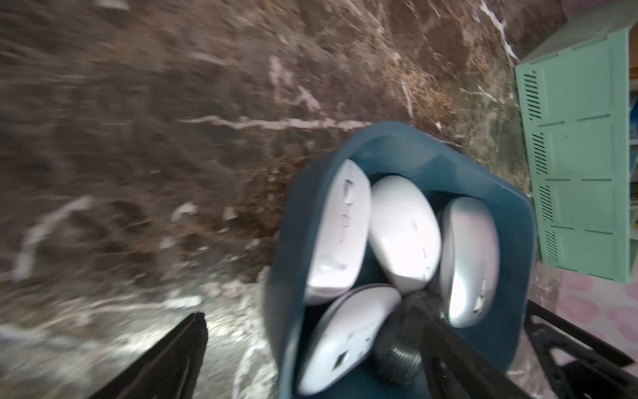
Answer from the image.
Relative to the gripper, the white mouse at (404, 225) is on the right.
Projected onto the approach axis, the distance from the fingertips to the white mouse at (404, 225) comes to 8 centimeters.
